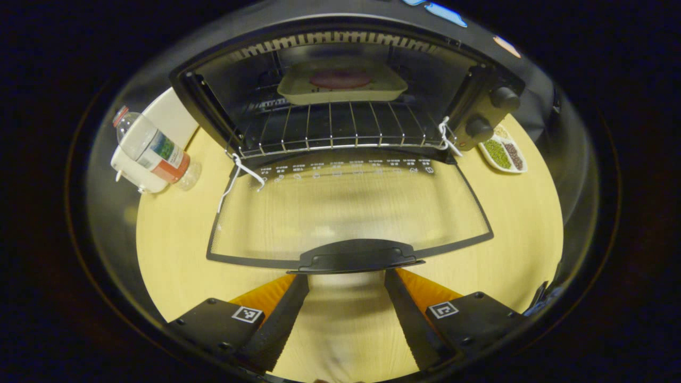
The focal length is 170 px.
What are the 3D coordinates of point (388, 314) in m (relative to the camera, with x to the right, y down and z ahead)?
(0.050, 0.145, 0.132)

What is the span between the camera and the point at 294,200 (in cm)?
18.9

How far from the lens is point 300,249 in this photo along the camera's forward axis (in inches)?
6.53

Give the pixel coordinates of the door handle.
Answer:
[356, 256]

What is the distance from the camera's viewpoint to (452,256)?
158mm

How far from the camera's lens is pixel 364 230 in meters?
0.17

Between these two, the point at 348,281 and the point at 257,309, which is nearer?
the point at 257,309

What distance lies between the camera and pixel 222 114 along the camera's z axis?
126 mm

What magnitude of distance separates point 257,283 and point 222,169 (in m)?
0.19

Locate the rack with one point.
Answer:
(332, 125)

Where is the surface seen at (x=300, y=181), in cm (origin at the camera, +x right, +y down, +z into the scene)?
(-4.9, -1.7, 19.9)

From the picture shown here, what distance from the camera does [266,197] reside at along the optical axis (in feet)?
0.63

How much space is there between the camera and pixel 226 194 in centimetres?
19.8

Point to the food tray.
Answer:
(340, 84)

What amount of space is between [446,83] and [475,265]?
0.842 feet

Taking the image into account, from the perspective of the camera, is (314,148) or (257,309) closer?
(257,309)

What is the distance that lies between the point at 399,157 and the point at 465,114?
4.34 inches

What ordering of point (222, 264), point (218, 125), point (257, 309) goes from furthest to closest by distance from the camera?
1. point (222, 264)
2. point (218, 125)
3. point (257, 309)

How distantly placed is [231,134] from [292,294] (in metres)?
0.19

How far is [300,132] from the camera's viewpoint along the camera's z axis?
20.1cm
